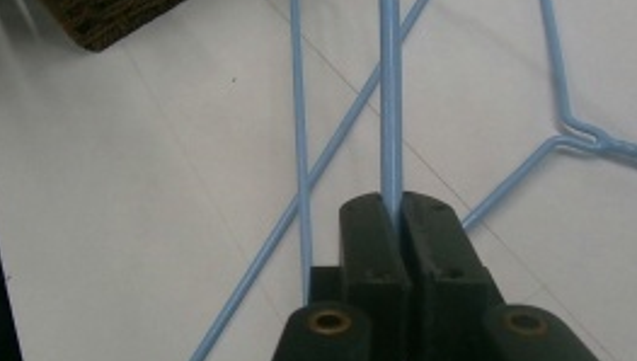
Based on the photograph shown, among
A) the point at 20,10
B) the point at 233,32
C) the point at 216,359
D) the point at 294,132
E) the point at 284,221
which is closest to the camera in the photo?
the point at 216,359

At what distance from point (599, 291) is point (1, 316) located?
0.36 meters

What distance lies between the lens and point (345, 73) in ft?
0.94

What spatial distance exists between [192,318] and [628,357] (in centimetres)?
17.0

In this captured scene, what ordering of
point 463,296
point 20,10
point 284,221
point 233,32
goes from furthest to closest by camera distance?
point 20,10, point 233,32, point 284,221, point 463,296

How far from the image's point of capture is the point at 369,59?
0.941 feet

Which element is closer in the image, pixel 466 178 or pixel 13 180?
pixel 466 178

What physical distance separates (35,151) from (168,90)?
0.09m

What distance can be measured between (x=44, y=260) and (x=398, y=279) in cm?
24.4

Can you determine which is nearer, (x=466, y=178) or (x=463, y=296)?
(x=463, y=296)

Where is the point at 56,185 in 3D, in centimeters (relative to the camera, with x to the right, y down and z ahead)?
(-14.4, 0.3, 29.6)

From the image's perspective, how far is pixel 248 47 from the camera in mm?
319

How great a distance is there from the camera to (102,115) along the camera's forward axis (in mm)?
319

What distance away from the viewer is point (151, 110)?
311 millimetres

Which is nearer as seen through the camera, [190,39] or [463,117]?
[463,117]

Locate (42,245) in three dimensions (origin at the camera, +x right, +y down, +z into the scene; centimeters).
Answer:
(-14.1, 3.4, 27.3)

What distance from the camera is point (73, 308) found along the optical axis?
9.67 inches

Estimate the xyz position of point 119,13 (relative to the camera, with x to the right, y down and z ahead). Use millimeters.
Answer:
(-126, -106, 346)

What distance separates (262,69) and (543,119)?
154 mm

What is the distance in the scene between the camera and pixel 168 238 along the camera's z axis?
0.835 feet

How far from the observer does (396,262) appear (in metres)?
0.08

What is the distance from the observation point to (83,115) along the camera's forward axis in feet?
1.06

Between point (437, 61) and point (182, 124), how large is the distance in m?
0.14
